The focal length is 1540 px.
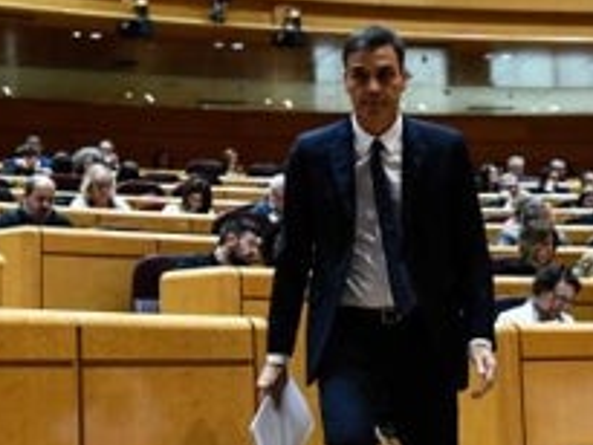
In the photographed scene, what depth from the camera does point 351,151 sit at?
3157 mm

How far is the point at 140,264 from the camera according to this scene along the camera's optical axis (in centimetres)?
666

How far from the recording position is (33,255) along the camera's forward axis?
21.7 ft

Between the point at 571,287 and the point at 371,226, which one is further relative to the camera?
the point at 571,287

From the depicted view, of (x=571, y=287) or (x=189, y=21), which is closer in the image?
(x=571, y=287)

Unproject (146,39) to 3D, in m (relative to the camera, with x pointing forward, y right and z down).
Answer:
(15.72, -1.54, -1.89)

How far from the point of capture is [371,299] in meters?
3.06

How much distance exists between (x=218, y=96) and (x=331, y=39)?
6.75 ft

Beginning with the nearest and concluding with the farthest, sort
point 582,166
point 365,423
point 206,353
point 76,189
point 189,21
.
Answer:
point 365,423
point 206,353
point 76,189
point 189,21
point 582,166

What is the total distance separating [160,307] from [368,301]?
303 cm

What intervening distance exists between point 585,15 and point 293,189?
14.5 m

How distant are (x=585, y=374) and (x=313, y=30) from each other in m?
11.4

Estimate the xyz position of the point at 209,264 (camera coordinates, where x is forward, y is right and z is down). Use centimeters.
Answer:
(661, -37, 18)

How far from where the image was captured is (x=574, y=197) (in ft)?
44.3

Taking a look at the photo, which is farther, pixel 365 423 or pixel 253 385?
pixel 253 385

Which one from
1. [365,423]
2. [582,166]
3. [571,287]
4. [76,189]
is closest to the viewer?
[365,423]

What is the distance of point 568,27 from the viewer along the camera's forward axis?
56.5 feet

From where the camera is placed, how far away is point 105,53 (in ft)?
54.5

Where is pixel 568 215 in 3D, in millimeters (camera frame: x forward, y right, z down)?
(11826, 2028, -62)

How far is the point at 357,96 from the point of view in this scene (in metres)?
3.14

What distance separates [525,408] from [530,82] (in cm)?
1457

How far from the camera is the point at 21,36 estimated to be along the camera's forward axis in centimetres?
1570

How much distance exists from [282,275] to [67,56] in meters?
13.7
